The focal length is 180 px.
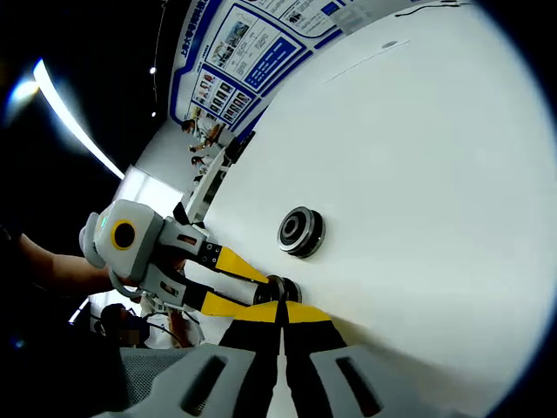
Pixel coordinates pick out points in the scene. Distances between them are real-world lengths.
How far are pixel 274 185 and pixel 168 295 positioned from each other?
0.668 ft

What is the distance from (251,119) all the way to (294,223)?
3.37m

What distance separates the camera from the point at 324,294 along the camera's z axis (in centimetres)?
11.8

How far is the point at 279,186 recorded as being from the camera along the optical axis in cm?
25.6

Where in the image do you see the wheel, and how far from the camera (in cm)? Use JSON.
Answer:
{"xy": [278, 286], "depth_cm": 13.1}

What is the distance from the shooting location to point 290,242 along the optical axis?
14.7 centimetres

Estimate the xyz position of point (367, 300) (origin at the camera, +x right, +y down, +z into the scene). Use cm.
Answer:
(5.0, 5.0, 9.1)

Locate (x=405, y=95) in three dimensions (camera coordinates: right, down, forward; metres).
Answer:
(0.130, -0.127, 0.131)

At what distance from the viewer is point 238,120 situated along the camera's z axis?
3.10m

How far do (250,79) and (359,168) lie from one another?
110.22 inches

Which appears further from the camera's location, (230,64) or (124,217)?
(230,64)

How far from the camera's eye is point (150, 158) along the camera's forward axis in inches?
137.18

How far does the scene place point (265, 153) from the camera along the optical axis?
1.324 feet

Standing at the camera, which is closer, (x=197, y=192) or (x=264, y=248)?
(x=264, y=248)

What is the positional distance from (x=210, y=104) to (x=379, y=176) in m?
3.68

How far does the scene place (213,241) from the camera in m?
0.40

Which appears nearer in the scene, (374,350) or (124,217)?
(374,350)

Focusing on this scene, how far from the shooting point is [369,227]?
4.55 inches
